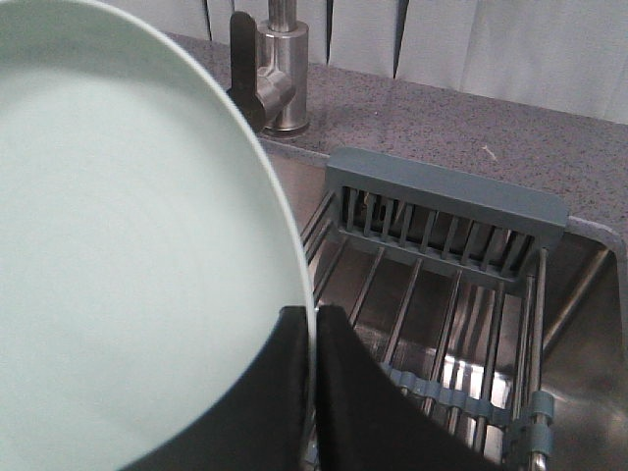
In this image, which is closer: the surface at (258, 392) or the surface at (167, 64)?
Answer: The surface at (258, 392).
Which is the far one, the surface at (130, 399) or the surface at (618, 66)?
Answer: The surface at (618, 66).
I want to know how far the plate @ (128, 245) is from the camera.
Answer: 14.8cm.
What's the depth to the surface at (205, 167)?
Answer: 14.0cm.
Any idea how far the plate @ (128, 245) is from the surface at (186, 398)?
Answer: 4.9cm.
